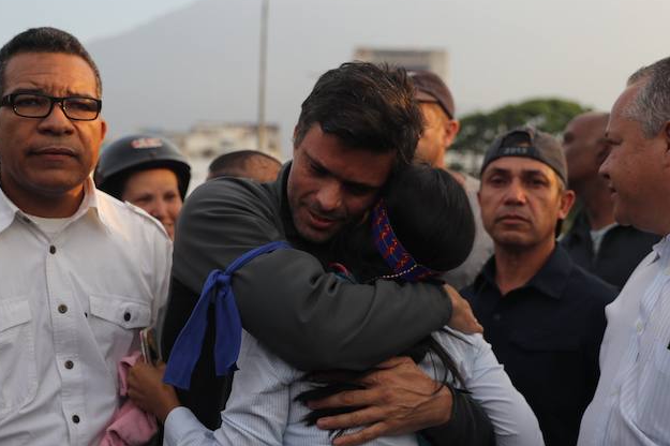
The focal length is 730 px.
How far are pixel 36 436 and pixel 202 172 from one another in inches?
2013

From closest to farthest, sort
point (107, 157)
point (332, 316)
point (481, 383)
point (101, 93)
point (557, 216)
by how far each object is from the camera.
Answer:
point (332, 316) → point (481, 383) → point (101, 93) → point (557, 216) → point (107, 157)

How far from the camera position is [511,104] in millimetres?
53366

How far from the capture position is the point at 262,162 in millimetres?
3522

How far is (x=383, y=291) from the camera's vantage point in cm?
170

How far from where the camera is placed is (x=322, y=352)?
1.63m

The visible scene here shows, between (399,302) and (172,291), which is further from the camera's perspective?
(172,291)

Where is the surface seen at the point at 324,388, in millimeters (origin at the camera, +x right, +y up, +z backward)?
(-26, -400, -1736)

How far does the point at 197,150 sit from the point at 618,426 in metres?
58.6

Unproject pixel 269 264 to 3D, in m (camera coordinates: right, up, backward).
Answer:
(-0.15, -0.10, -1.67)

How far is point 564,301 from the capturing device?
280 cm

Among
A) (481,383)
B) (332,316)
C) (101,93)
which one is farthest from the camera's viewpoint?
(101,93)

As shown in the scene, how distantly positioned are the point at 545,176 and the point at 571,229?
1591 millimetres

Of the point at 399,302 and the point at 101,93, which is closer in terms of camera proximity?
the point at 399,302

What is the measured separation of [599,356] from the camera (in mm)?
2510

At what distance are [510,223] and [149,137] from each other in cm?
207

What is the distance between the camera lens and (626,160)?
2.17 metres

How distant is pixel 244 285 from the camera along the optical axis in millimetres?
1671

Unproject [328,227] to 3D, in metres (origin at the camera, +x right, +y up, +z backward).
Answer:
(-0.02, -0.01, -2.00)

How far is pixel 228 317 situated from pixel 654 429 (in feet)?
3.88

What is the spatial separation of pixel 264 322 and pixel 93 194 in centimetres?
97

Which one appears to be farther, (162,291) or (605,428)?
(162,291)

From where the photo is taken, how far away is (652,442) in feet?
6.28
